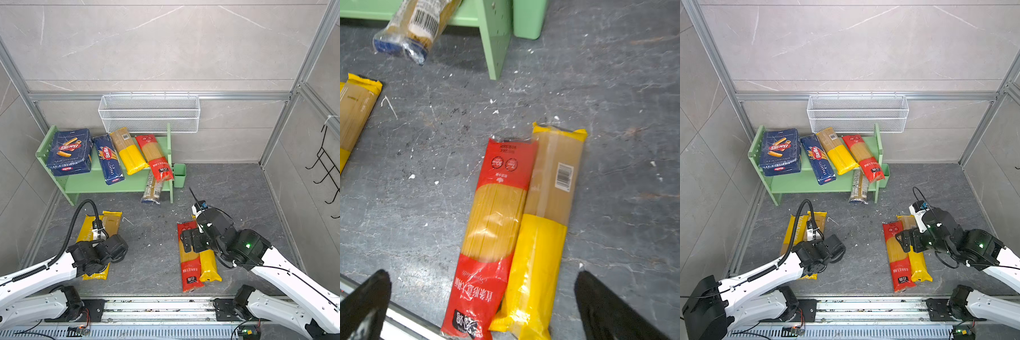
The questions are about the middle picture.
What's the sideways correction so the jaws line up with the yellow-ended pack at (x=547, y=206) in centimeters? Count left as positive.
-8.7

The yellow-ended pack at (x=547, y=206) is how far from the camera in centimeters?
27.3

